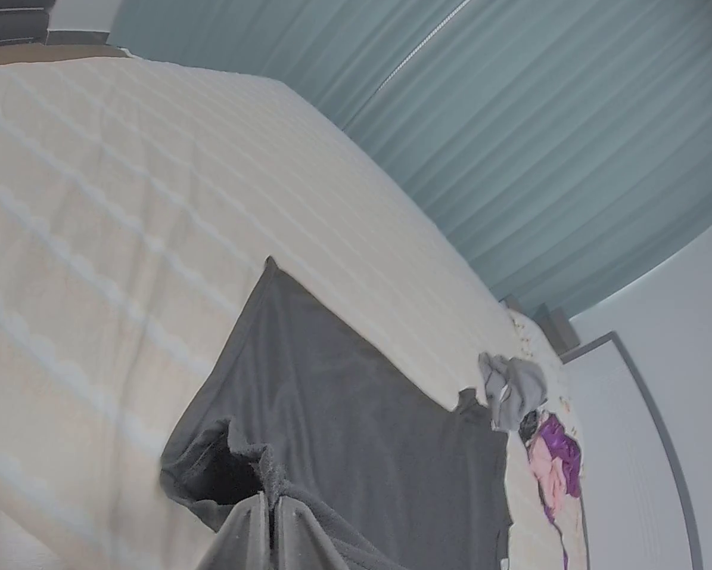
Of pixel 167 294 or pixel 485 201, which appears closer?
pixel 167 294

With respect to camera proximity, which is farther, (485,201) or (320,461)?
(485,201)

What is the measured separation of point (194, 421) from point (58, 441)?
99 mm

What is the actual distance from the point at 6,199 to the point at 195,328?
0.22 m

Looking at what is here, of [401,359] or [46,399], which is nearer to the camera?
[46,399]

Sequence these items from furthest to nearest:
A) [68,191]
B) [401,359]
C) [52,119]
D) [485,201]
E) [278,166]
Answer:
[485,201], [278,166], [401,359], [52,119], [68,191]

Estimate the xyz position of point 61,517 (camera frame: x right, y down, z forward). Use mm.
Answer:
(-168, 134, 91)

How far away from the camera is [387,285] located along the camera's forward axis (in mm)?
596

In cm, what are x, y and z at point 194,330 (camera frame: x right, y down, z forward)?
(-14.0, 3.7, 24.2)

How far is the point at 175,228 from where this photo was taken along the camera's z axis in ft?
0.97

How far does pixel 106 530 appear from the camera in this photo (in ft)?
0.35

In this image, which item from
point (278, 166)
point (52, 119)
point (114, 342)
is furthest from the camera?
point (278, 166)

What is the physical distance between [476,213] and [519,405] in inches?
48.92

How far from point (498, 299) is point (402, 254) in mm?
1391

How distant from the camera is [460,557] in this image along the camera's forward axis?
318 mm

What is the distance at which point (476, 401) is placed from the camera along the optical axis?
1.850 feet

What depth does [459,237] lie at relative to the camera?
1.76 metres

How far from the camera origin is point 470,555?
1.102ft

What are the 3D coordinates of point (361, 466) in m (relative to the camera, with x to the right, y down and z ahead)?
(0.014, 0.185, 0.287)

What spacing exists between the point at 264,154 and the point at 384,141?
114.9cm

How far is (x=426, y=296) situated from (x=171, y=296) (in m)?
0.58

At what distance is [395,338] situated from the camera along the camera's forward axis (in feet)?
1.65

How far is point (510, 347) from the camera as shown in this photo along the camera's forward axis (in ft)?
3.82
